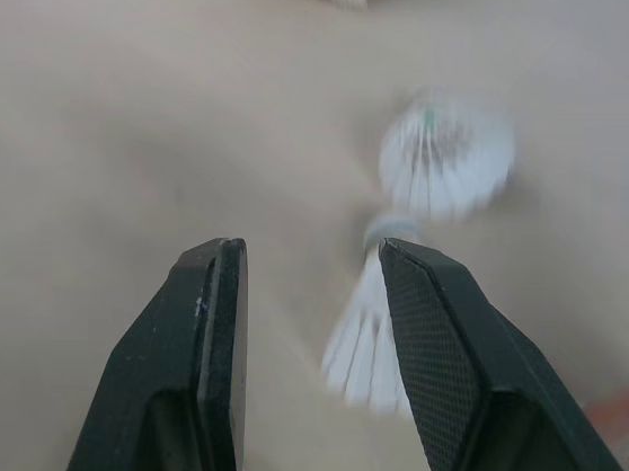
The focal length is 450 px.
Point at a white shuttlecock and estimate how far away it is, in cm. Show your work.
Pixel: (446, 154)
Opposite edges: (385, 135), (503, 186)
Size in the image = √((503 - 385)² + (186 - 135)²) = 129 px
True size ≈ 6.4 cm
Depth = focal length × true size / size in the image = 450 × 6.4 / 129 = 22.3 cm
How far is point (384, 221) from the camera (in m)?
0.204
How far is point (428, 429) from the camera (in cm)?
7.3
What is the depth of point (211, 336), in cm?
6.4
